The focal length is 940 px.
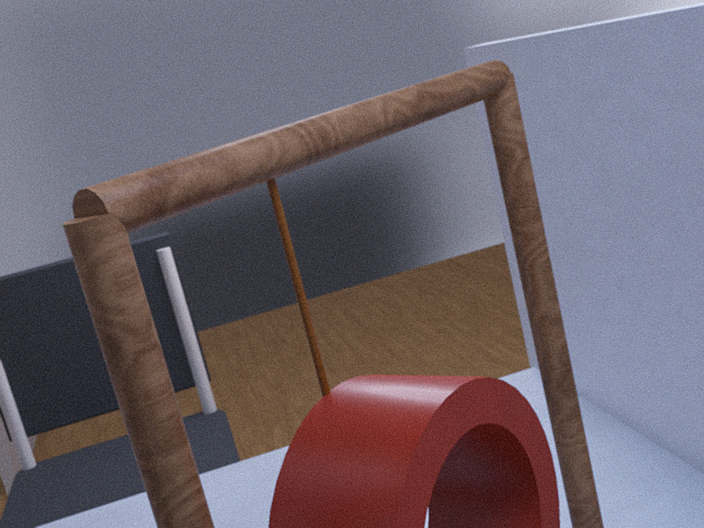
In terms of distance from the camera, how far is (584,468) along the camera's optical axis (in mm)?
453

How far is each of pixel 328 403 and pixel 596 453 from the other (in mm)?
456

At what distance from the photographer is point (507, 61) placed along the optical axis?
77.3cm

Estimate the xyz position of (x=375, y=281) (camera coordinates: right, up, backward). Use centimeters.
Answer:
(11.9, -9.0, -468.6)

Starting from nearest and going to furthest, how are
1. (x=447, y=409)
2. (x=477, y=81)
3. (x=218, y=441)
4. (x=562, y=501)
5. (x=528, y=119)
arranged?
(x=447, y=409)
(x=477, y=81)
(x=562, y=501)
(x=528, y=119)
(x=218, y=441)

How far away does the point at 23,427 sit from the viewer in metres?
1.90

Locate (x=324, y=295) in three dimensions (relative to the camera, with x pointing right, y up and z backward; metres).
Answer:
(-0.136, -0.158, -4.661)

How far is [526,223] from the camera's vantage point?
42.6cm

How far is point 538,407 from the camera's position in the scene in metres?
0.82

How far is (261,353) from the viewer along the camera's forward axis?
3.96 m

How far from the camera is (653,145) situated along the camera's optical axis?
0.59 meters

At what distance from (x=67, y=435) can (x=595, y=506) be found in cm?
331.7

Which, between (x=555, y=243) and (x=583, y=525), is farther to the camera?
(x=555, y=243)

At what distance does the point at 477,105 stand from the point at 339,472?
0.63 meters

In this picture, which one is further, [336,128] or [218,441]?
[218,441]

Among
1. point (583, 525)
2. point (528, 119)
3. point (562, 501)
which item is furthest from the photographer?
point (528, 119)

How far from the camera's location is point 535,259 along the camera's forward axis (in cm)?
43.0

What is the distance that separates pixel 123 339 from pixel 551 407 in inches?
10.15

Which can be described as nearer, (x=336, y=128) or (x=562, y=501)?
(x=336, y=128)

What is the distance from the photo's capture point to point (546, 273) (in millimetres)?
432

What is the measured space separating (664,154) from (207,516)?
416 mm

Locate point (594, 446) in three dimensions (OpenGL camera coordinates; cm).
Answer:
(18.7, -14.1, -72.4)
